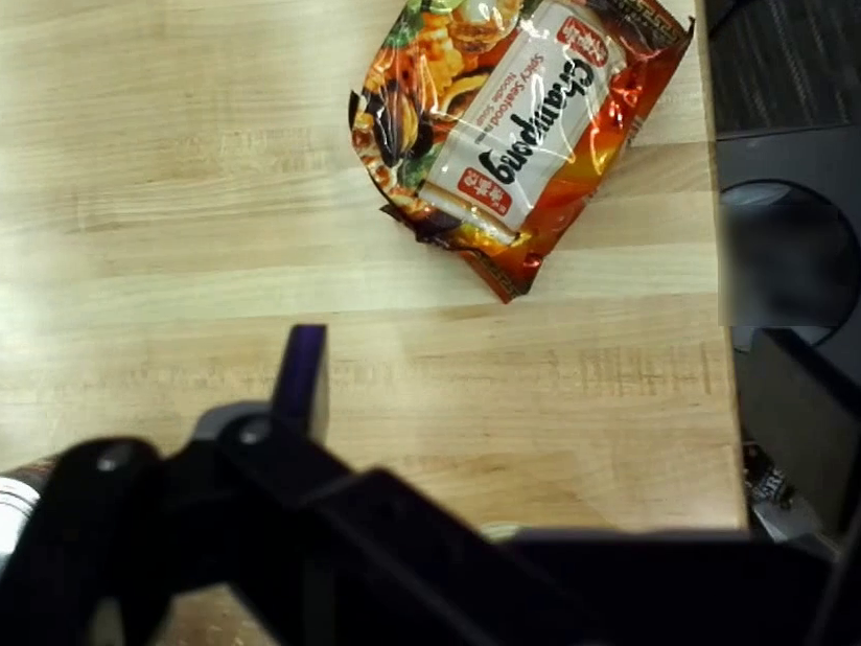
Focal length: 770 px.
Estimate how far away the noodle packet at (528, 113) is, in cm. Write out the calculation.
True size ≈ 12.9 cm
Edges: (395, 23), (608, 168)
Size in pixels = sqrt((608 - 395)^2 + (168 - 23)^2) = 258 px
Distance = focal length * true size / size in pixels = 770 * 12.9 / 258 = 38.5 cm
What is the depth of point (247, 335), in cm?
42.4
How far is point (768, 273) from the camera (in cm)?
115.0
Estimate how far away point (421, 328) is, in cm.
41.5
